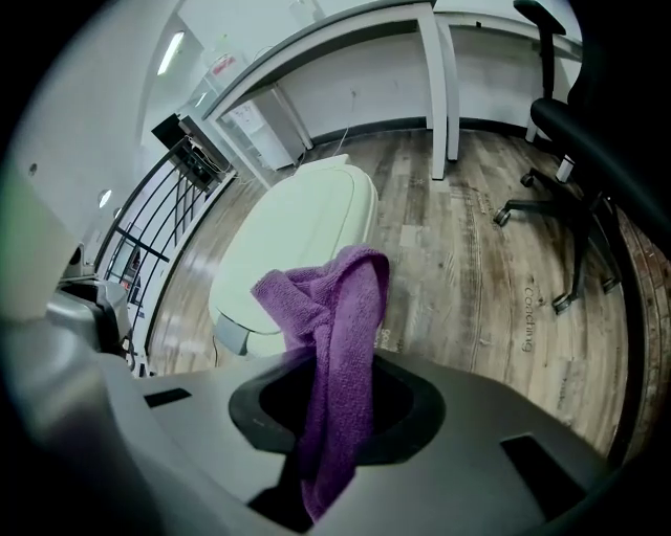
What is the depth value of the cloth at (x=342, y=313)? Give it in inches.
3.7
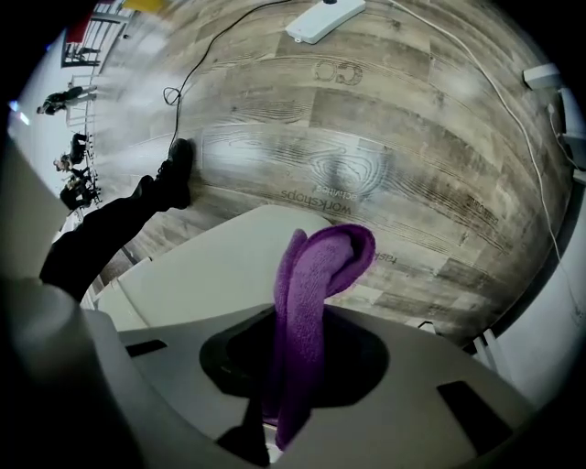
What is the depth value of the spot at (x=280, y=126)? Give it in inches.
11.3
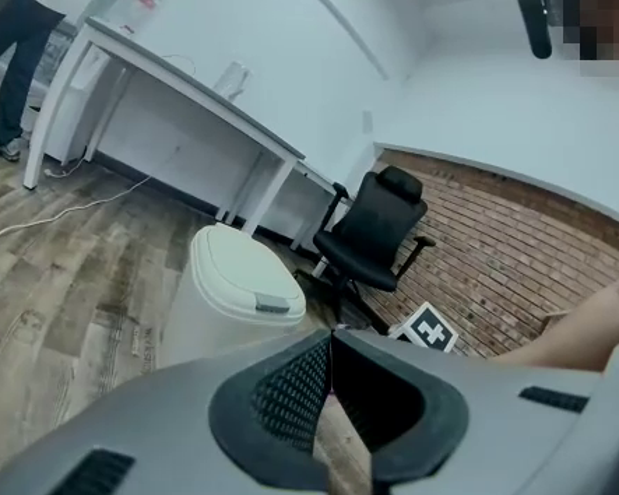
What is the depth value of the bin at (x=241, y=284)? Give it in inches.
13.0
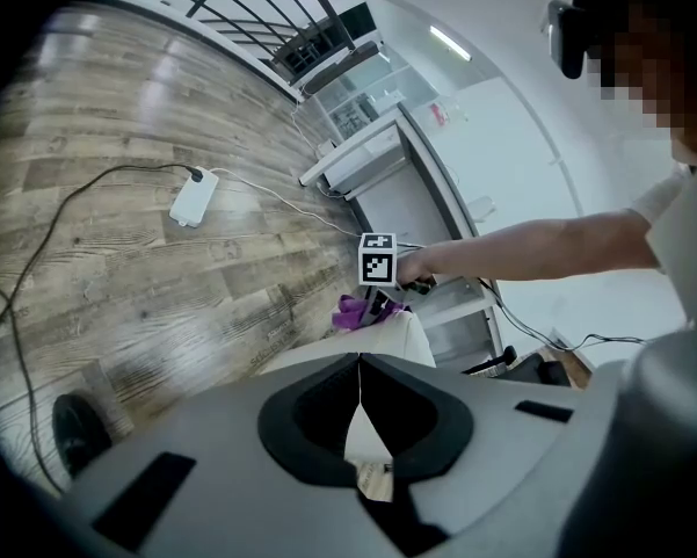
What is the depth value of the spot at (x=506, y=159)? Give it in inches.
39.3
